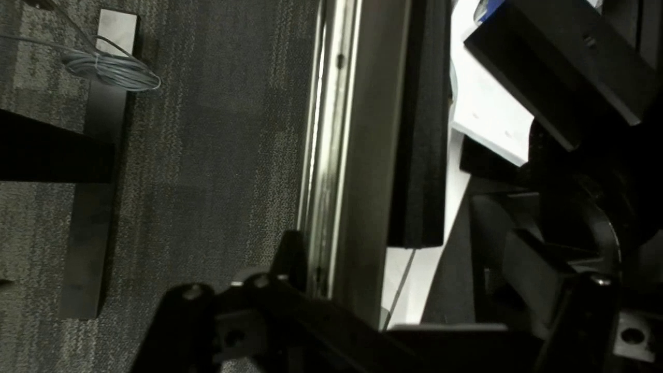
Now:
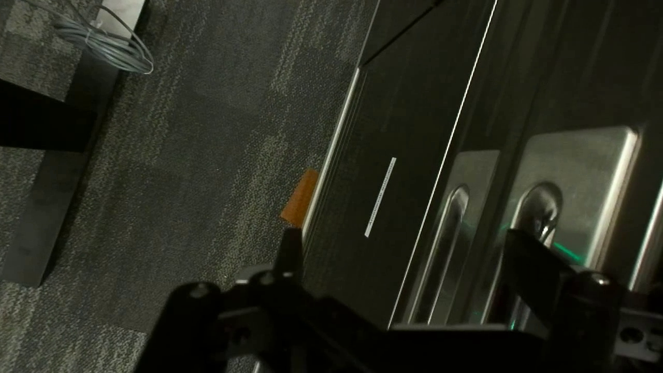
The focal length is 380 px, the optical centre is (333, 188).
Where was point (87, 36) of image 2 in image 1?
[96, 62]
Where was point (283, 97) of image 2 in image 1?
[283, 92]
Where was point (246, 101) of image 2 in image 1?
[249, 104]
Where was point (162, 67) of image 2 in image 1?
[164, 89]
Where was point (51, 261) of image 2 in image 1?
[102, 293]
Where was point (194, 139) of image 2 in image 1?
[208, 150]
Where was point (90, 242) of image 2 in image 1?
[133, 268]
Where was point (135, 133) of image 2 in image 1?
[153, 157]
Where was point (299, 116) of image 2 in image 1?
[302, 106]
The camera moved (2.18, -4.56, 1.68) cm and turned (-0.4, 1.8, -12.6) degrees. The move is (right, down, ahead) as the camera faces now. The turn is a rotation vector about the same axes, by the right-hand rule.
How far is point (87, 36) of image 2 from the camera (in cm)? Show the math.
Same point in image 1: (96, 62)
Lens distortion: small
Without the rotation = (96, 62) rotated by (0.4, -1.8, 12.6) degrees = (113, 5)
Parallax in y = 5 - 36 = -31 px
Pixels from centre = 5 - 188 = -183 px
Depth = (focal length × move down - pixels from centre × move ahead) / parallax = (380 × (-4.56) - (-183) × 1.68) / (-31) = (-1732.8 - (-307.44)) / (-31) = -1425.36 / (-31) = 46.0 cm
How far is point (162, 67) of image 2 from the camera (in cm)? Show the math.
Same point in image 1: (164, 89)
Lens distortion: small
Without the rotation = (164, 89) rotated by (0.4, -1.8, 12.6) degrees = (176, 48)
Parallax in y = 48 - 67 = -19 px
Pixels from centre = 48 - 188 = -140 px
Depth = (focal length × move down - pixels from centre × move ahead) / parallax = (380 × (-4.56) - (-140) × 1.68) / (-19) = (-1732.8 - (-235.2)) / (-19) = -1497.6 / (-19) = 78.8 cm
